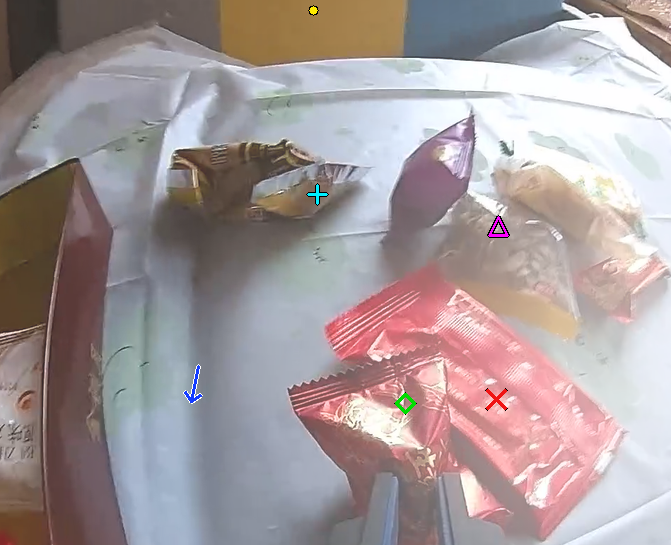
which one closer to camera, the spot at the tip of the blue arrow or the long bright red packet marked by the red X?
The long bright red packet marked by the red X

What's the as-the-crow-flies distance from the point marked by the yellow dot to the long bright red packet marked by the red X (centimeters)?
88.7cm

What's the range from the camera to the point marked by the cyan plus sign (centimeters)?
22.0cm

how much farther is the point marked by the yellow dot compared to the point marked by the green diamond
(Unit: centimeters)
66.9cm

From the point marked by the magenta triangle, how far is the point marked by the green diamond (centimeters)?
10.3cm

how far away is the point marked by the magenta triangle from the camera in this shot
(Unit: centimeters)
18.6cm

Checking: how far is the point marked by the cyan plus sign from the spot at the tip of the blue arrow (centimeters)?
11.6cm

